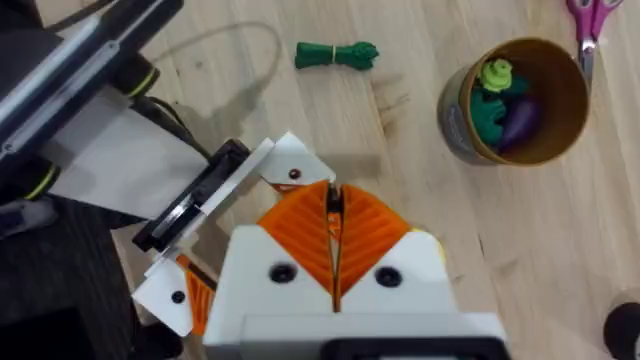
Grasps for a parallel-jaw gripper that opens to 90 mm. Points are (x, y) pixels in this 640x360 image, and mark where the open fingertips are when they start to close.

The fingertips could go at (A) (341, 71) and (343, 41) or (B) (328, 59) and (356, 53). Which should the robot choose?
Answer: A

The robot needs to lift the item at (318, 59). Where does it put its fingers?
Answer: [[335, 41], [335, 72]]

